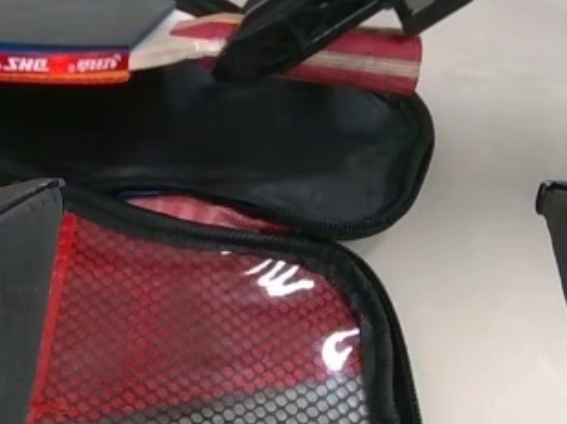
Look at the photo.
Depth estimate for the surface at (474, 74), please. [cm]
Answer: 34.9 centimeters.
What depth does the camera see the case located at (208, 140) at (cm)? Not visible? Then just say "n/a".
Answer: 29.4 centimeters.
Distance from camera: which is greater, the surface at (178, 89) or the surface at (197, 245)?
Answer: The surface at (178, 89).
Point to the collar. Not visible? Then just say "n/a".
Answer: n/a
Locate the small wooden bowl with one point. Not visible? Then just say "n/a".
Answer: n/a
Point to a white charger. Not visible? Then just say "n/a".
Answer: n/a
